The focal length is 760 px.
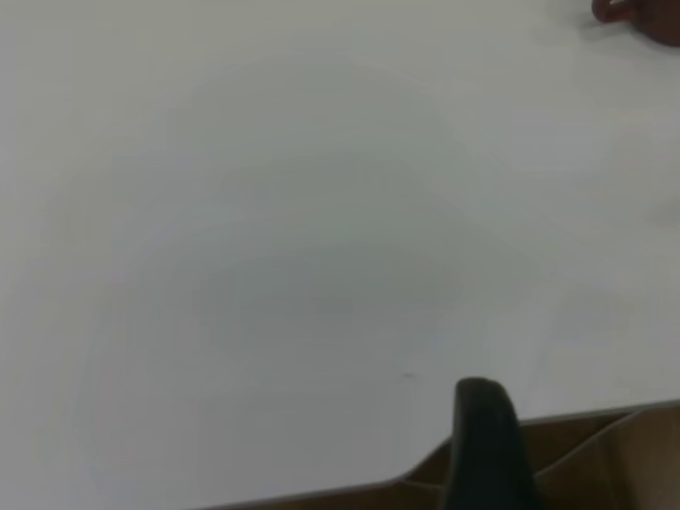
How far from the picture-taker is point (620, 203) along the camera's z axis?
518 mm

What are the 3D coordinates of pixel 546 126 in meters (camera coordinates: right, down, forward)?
(0.148, -0.092, 0.546)

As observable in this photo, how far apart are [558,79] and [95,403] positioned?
0.39 m

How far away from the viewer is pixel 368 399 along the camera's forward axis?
464 millimetres

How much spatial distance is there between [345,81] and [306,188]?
0.10m

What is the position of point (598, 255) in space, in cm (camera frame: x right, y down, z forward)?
(17.1, 0.0, 50.2)

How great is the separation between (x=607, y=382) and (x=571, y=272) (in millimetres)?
74

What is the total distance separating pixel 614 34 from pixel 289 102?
0.834 feet

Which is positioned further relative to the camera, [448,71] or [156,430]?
[448,71]

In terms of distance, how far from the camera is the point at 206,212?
20.52 inches

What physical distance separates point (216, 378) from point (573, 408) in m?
0.22

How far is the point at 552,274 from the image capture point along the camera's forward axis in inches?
19.52

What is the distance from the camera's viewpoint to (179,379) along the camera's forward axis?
0.47 m

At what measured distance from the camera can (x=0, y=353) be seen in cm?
48.2

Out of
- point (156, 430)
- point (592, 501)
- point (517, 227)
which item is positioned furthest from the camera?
point (592, 501)

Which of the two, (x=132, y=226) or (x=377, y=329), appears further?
(x=132, y=226)

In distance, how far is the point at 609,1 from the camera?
55.0 centimetres

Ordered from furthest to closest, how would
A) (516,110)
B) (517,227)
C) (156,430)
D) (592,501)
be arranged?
(592,501) → (516,110) → (517,227) → (156,430)

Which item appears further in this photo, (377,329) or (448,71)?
(448,71)

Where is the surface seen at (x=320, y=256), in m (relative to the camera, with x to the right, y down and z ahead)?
(-0.013, 0.001, 0.505)

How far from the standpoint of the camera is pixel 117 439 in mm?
457

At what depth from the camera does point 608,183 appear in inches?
20.65

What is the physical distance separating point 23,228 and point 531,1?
1.347 ft
